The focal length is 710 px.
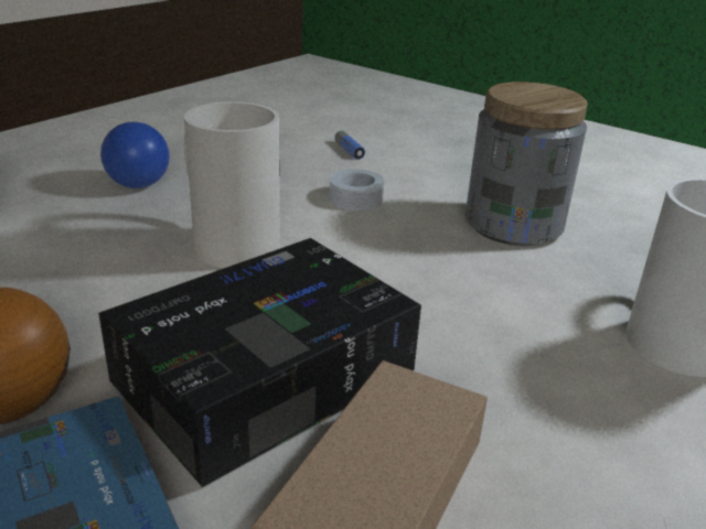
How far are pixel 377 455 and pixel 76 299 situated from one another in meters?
0.261

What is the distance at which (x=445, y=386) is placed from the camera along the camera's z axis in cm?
36.5

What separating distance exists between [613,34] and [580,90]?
0.075 m

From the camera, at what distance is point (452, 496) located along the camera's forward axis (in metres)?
0.344

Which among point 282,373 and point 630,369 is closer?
point 282,373

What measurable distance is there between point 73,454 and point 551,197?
0.385 m

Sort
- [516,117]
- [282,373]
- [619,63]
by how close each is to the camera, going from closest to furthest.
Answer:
[282,373] → [516,117] → [619,63]

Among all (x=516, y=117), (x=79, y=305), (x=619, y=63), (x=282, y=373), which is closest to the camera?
(x=282, y=373)

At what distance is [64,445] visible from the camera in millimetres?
331

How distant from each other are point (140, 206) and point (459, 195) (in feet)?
0.934

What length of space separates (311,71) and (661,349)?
704mm

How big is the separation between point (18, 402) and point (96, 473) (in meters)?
0.065

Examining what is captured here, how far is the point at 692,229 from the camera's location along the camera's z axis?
1.310 ft

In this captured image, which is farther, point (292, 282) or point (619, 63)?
point (619, 63)

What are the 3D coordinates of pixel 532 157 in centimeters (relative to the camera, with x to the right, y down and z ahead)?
(13.4, -8.0, 53.0)

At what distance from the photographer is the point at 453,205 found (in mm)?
636

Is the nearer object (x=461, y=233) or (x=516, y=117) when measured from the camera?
(x=516, y=117)

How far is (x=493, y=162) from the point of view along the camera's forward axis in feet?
1.793

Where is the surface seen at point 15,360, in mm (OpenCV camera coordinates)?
(-163, 47, 342)

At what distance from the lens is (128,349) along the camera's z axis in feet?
1.189

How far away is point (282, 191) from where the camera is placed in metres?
0.646

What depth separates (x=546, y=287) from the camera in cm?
52.0

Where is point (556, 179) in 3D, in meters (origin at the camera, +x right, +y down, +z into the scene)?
(0.156, -0.065, 0.541)
